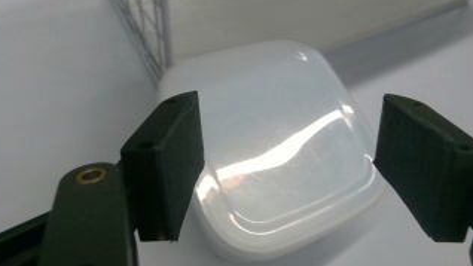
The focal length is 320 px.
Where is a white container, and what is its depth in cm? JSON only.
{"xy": [287, 183], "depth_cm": 17.0}
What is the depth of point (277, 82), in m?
0.200
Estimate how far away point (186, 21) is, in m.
0.281
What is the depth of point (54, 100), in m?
0.230
